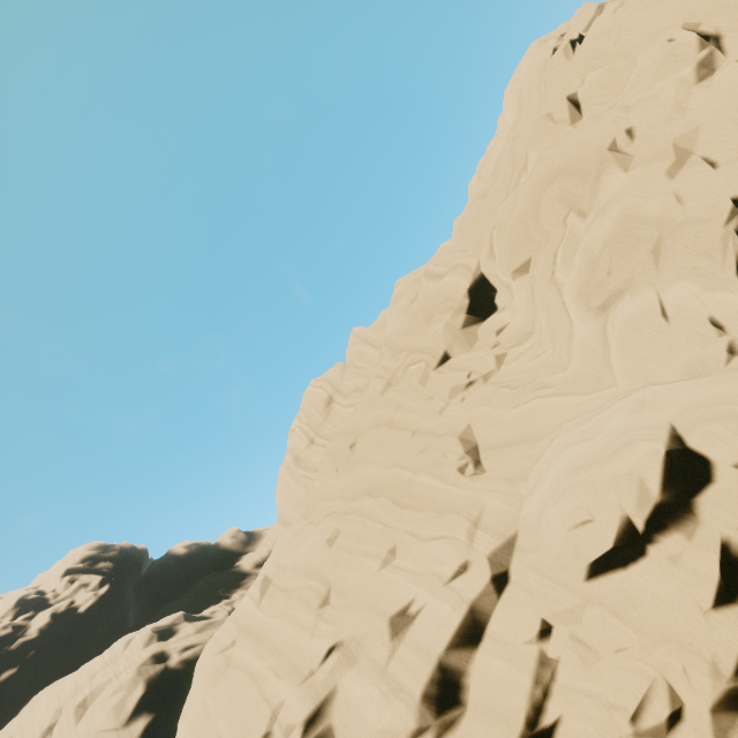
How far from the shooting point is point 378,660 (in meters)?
9.72

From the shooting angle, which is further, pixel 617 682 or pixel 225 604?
pixel 225 604

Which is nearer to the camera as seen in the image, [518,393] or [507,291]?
[518,393]

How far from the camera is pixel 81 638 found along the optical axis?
5612cm

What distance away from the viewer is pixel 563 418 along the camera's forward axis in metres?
11.9

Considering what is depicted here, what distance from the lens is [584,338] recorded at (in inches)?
479

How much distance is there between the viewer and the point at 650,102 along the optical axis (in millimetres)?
11188

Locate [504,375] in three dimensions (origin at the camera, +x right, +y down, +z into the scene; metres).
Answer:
(5.73, 0.27, 15.60)

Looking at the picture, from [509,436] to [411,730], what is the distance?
8.73 metres

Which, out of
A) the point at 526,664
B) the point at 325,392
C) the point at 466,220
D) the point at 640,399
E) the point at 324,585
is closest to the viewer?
the point at 526,664

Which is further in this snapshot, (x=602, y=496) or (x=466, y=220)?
(x=466, y=220)

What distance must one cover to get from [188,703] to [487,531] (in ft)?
42.0

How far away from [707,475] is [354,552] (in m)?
10.3

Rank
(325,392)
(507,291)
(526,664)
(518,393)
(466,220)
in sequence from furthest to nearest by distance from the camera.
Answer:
(325,392) > (466,220) > (507,291) > (518,393) > (526,664)

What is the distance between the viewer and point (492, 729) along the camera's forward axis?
8.02 m

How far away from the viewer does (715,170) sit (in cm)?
955

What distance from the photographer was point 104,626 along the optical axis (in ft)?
196

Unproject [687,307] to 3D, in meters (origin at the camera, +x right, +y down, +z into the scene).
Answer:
(7.99, -1.55, 9.24)

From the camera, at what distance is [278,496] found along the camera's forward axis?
963 inches

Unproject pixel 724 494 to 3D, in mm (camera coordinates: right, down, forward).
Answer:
(7114, 2502, 7379)

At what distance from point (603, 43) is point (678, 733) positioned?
20.3m

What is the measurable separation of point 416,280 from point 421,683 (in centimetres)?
1733

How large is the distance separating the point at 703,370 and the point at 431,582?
8.80 meters
